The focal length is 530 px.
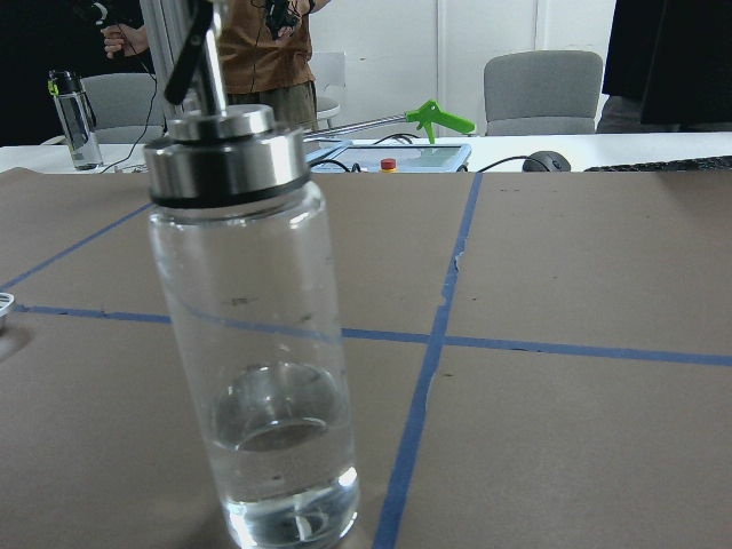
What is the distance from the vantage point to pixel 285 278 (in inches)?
6.80

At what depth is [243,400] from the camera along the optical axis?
18.7cm

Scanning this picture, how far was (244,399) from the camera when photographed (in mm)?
187

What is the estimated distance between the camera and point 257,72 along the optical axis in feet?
5.483

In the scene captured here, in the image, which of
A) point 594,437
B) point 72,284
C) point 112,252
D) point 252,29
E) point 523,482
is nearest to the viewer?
point 523,482

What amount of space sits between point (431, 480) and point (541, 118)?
2.057 meters

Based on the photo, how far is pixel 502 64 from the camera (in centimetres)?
204.6

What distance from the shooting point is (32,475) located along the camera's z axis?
26.7 centimetres

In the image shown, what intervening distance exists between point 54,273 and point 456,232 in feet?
1.261

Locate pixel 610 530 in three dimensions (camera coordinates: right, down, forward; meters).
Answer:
(0.100, 0.106, 0.217)

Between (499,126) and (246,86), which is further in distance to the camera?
(499,126)

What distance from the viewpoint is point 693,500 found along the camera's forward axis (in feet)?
0.744

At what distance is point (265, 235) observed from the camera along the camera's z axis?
165mm

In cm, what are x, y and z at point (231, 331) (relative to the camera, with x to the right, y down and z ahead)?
(-4.5, 1.9, 17.5)

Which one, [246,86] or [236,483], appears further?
[246,86]

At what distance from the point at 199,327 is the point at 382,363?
0.573ft

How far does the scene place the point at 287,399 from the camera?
19.1 cm

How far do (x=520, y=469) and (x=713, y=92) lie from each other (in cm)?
68.3

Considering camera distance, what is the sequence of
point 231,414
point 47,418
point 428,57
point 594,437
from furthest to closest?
point 428,57 > point 47,418 > point 594,437 > point 231,414

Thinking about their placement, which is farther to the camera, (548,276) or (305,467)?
(548,276)

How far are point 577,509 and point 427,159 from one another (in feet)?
2.914

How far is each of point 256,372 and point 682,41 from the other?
2.409ft

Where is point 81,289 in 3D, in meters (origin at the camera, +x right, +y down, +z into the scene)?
(-0.248, 0.015, 0.459)
